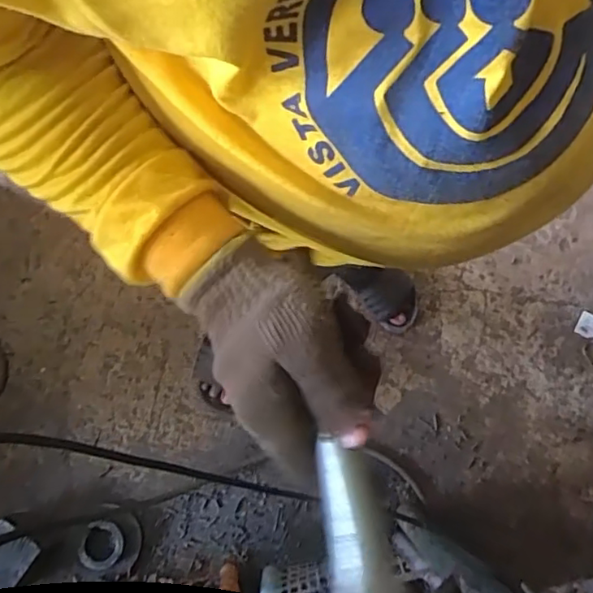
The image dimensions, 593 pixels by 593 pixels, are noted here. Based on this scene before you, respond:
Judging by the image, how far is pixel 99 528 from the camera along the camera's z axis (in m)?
1.092

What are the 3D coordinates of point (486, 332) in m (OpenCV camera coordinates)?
(0.398, 0.076, 1.234)

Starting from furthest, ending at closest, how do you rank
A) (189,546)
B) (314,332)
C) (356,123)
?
(189,546) → (314,332) → (356,123)

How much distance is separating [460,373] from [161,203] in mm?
1008

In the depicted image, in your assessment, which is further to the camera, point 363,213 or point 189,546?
point 189,546

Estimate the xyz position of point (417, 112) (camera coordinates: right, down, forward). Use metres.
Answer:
(0.051, -0.077, 0.248)

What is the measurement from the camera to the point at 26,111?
0.309 m

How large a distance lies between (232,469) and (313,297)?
36.82 inches

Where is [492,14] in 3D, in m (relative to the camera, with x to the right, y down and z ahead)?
(0.069, -0.100, 0.209)

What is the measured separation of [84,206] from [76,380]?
942 mm

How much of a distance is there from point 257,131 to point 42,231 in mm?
1093

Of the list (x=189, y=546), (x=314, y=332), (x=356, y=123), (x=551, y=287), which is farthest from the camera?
(x=551, y=287)

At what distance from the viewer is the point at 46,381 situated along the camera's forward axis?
1.176 metres

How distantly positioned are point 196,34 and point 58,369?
1.093m

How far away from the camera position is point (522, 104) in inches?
9.66

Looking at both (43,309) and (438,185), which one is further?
(43,309)

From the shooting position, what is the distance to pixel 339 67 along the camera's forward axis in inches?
9.67

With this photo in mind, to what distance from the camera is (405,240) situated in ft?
1.028

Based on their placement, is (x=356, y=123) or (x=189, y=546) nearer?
(x=356, y=123)

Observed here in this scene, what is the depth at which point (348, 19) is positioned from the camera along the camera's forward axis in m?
0.228

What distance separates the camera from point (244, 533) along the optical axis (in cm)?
112.6

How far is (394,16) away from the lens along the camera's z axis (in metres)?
0.224

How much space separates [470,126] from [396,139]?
32 mm
